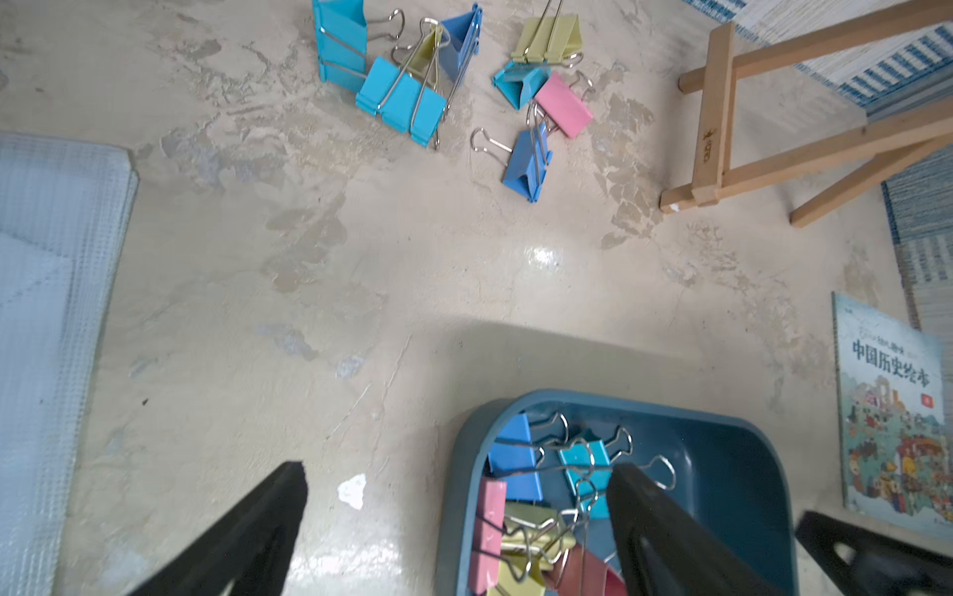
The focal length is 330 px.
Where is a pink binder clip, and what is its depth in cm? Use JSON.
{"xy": [564, 106], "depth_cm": 28.6}
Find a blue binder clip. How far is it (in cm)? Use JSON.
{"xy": [335, 54], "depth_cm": 21.7}
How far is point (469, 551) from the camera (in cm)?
15.1
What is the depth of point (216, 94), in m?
0.211
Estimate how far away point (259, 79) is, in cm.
22.1
